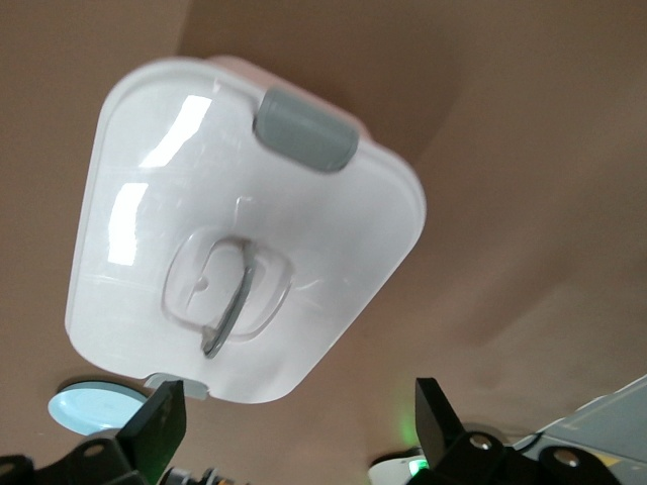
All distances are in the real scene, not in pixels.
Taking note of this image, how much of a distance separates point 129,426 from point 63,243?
0.457 meters

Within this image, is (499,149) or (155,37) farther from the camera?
(499,149)

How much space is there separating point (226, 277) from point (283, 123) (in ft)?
0.468

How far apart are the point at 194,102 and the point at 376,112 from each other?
0.214 metres

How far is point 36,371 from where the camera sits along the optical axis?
2.123 feet

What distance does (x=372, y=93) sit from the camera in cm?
38.1

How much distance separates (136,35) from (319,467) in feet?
3.015

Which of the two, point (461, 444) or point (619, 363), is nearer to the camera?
point (461, 444)

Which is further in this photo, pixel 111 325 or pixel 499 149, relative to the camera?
pixel 499 149

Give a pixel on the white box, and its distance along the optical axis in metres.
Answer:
(303, 212), 0.281 metres

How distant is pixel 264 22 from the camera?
1.117 feet

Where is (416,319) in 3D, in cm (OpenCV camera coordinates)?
(13.6, 11.4, 58.9)

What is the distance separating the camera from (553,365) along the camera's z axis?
0.675 m

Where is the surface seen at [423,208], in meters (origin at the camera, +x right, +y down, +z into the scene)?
(0.072, -0.026, 0.288)

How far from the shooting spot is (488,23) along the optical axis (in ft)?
1.136

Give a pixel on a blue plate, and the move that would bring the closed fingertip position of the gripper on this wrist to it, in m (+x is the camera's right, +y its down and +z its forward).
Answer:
[86, 408], offset (-0.424, 0.239, 0.539)

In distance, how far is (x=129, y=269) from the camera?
31.1 centimetres

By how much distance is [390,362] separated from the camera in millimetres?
655

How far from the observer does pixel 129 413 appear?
717 millimetres
